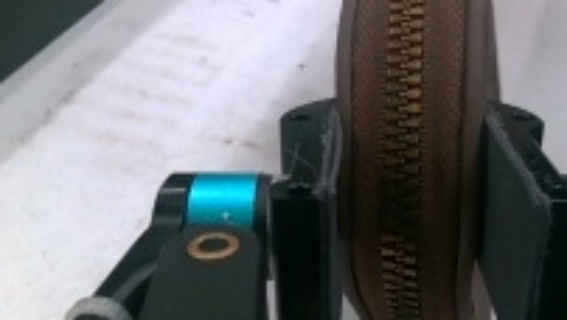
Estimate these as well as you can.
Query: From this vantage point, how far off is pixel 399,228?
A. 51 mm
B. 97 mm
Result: B.
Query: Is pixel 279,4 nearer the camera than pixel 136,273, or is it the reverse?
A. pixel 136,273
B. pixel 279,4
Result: A.
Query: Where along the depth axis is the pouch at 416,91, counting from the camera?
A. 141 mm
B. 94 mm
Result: B.
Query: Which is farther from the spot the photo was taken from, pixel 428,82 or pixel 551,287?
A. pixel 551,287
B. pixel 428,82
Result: B.
